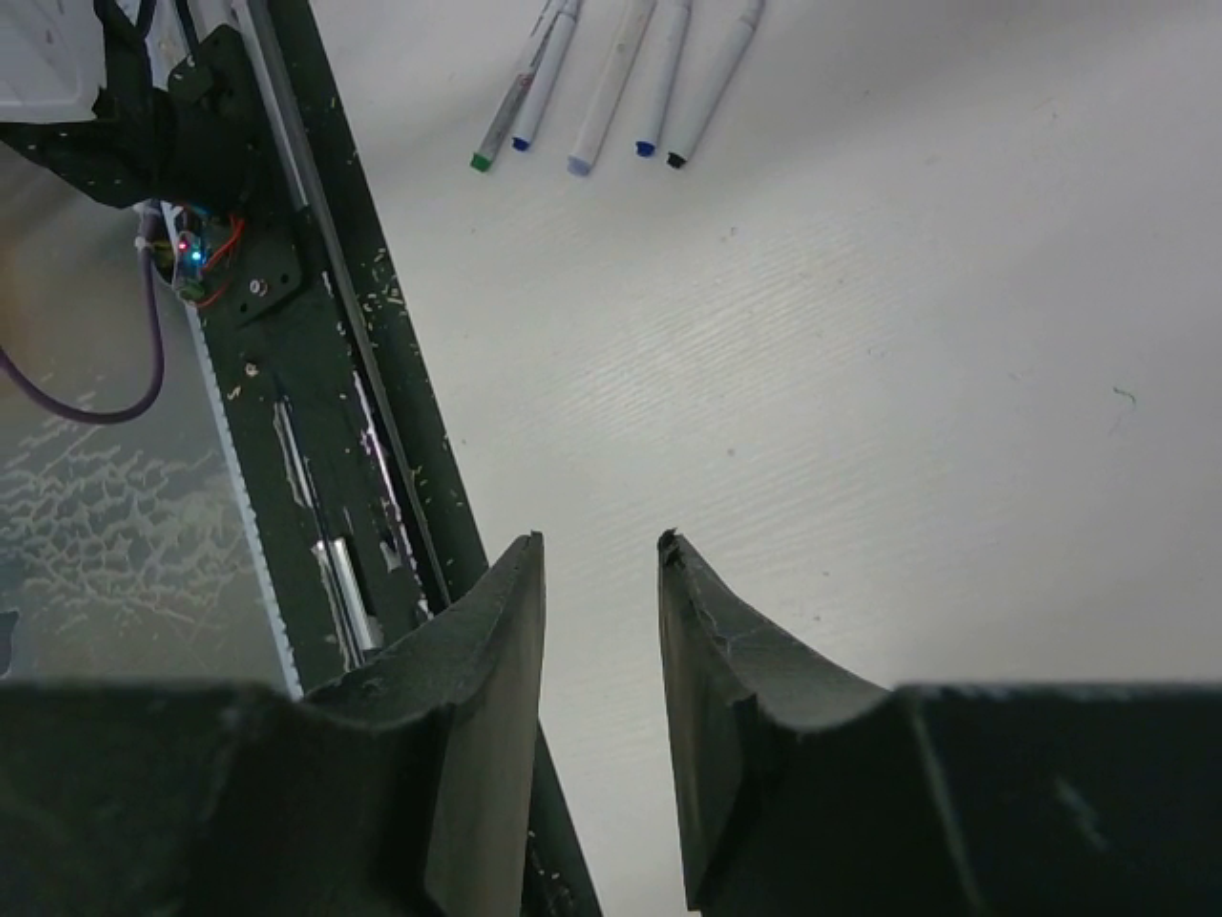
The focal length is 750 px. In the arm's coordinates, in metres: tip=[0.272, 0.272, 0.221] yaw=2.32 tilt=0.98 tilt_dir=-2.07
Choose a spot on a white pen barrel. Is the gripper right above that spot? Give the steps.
White pen barrel: pixel (669, 58)
Spot straight below the gripper: (796, 505)
Gap right in the picture ≈ -0.059 m
Gap up in the picture ≈ 0.216 m
Picture right, in the arm's axes = (cos(yaw), sin(yaw)) = (cos(2.32), sin(2.32)) = (-0.681, 0.732)
Picture up, in the arm's axes = (-sin(yaw), cos(yaw)) = (-0.732, -0.681)
Move = gap right × picture right + gap up × picture up = -0.059 × (-0.681, 0.732) + 0.216 × (-0.732, -0.681) = (-0.118, -0.190) m
New position = tip + move = (0.272, 0.272) + (-0.118, -0.190) = (0.154, 0.082) m
Length of the move = √((-0.118)² + (-0.190)²) = 0.224 m
Lined up (within 0.02 m)? 0.224 ≥ 0.02, so no
